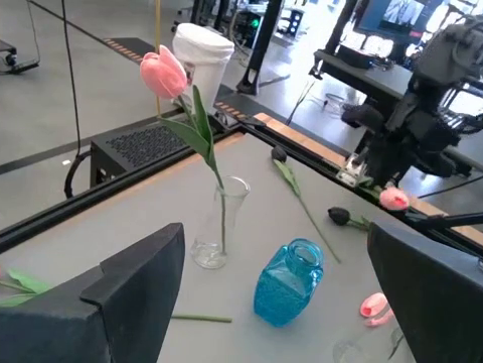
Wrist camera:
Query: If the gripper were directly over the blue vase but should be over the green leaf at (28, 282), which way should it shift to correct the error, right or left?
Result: left
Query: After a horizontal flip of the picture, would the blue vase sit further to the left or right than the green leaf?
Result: left
